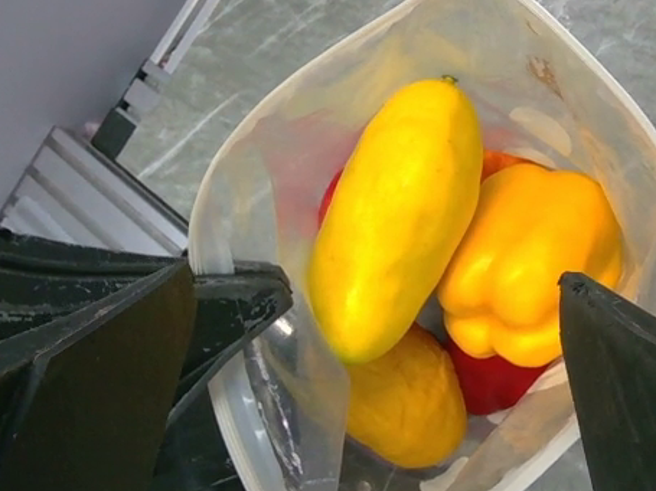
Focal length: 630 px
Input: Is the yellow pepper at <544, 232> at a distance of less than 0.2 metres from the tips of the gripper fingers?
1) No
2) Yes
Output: 2) Yes
